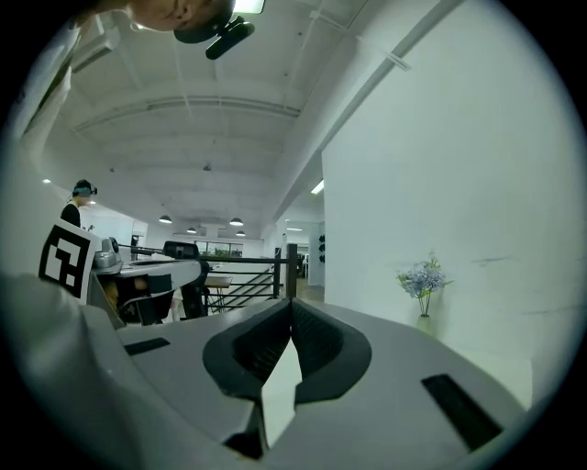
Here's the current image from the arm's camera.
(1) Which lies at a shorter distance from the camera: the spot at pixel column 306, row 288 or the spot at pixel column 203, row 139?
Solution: spot at pixel column 203, row 139
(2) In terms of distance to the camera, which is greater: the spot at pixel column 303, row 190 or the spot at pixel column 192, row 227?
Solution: spot at pixel column 192, row 227
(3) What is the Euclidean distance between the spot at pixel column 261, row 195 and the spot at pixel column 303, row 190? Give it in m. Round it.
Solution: 3.0
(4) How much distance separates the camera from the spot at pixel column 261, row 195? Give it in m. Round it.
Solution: 4.7
